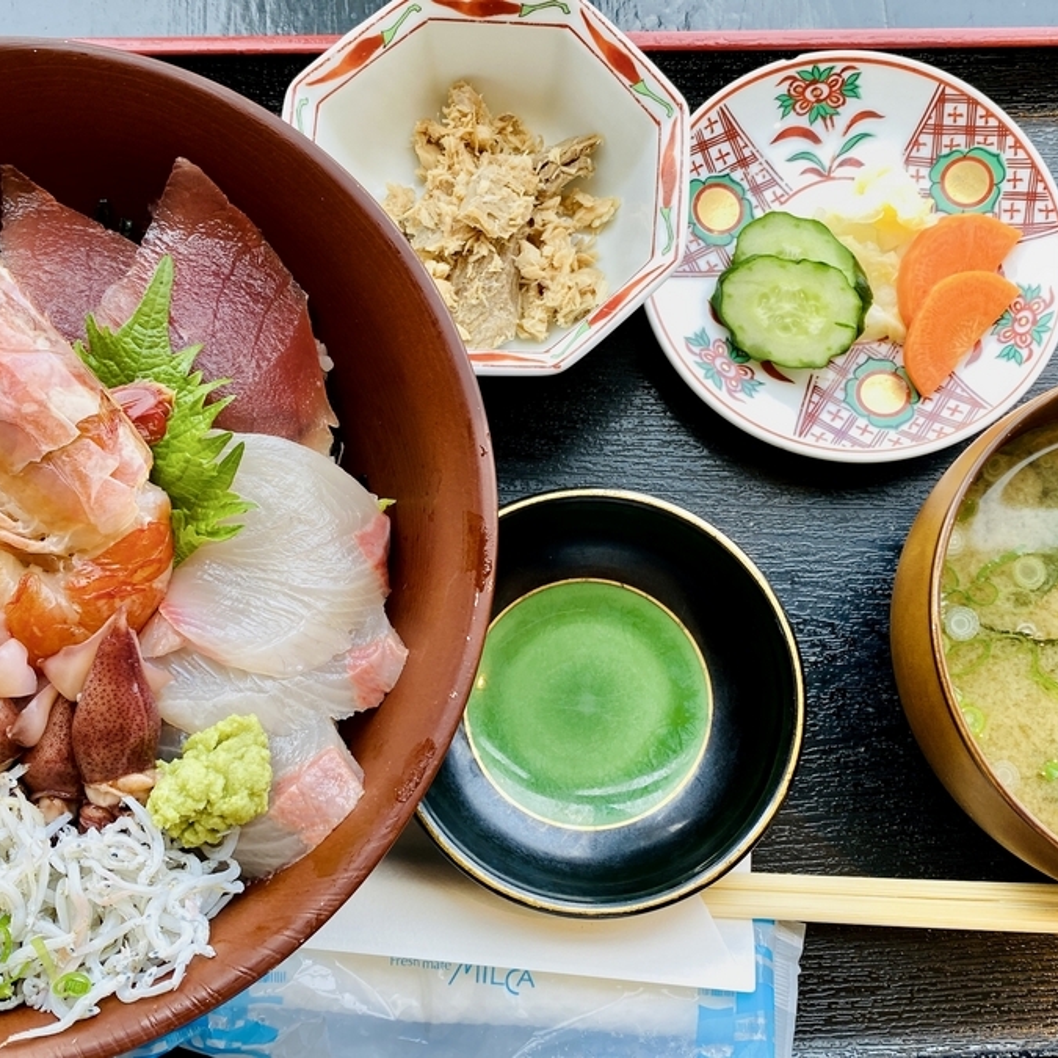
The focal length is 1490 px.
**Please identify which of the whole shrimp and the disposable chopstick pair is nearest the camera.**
whole shrimp

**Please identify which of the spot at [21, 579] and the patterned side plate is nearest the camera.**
spot at [21, 579]

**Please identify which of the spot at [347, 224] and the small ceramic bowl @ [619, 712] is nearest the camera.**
spot at [347, 224]

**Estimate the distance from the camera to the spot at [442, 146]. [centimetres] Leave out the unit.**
36.8

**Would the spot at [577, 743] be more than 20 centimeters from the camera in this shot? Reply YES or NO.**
YES

